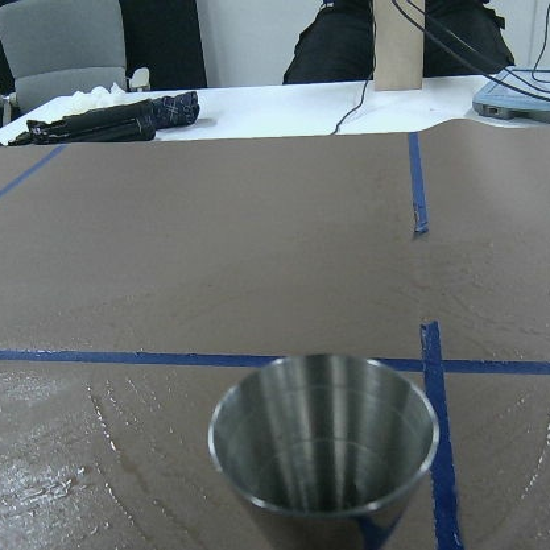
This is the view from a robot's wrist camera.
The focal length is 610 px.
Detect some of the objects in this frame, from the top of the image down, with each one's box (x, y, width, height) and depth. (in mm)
1. white crumpled tissue: [65, 83, 63, 33], 1226 mm
2. black folded umbrella: [8, 91, 191, 55], 1026 mm

